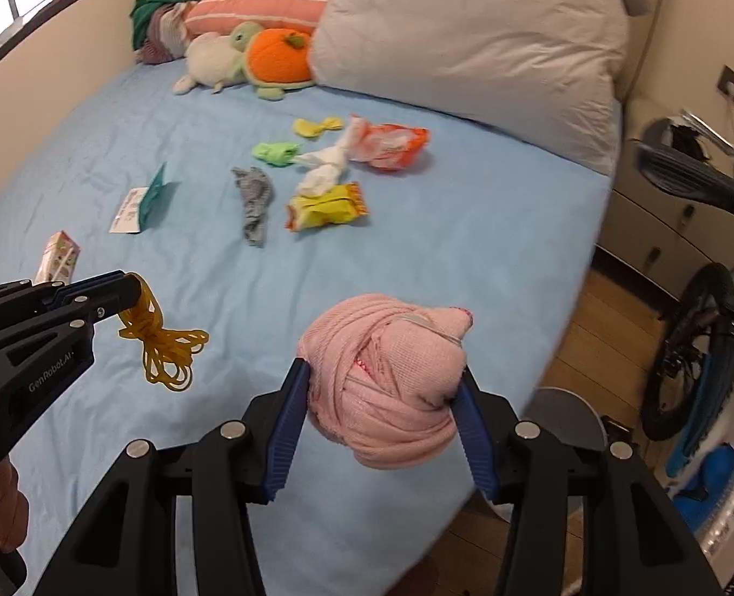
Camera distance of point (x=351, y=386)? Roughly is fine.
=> 11 cm
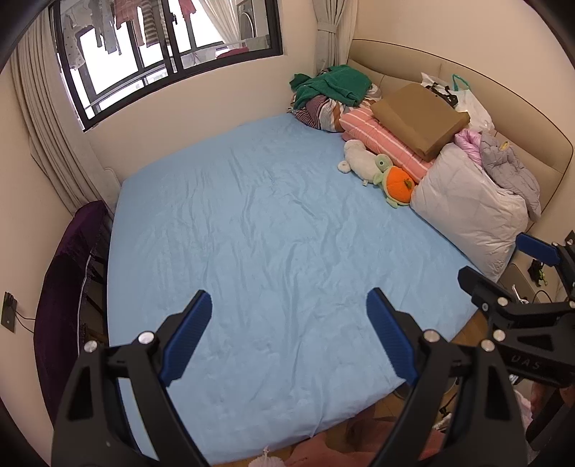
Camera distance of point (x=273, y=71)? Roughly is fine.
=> 131 cm
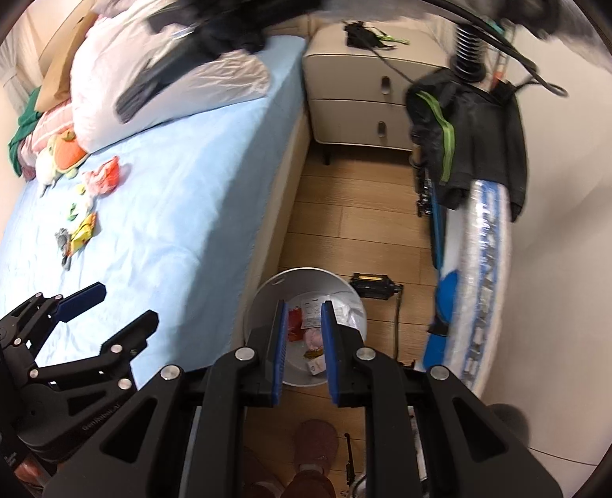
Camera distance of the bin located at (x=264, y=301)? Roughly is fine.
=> 50 cm
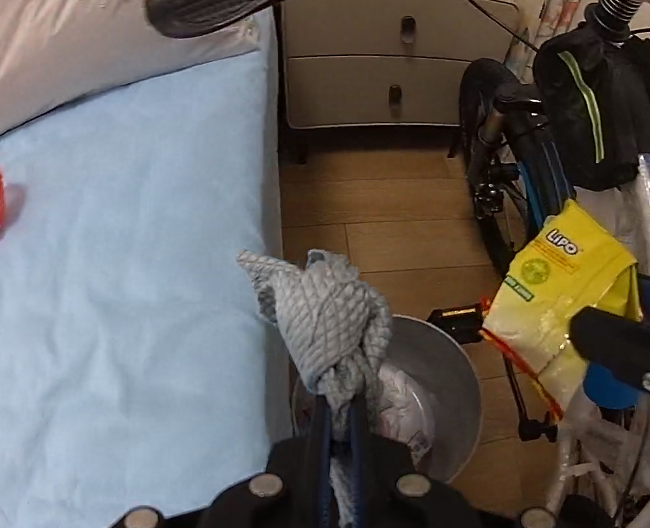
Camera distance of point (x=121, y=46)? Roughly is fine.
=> 32 cm
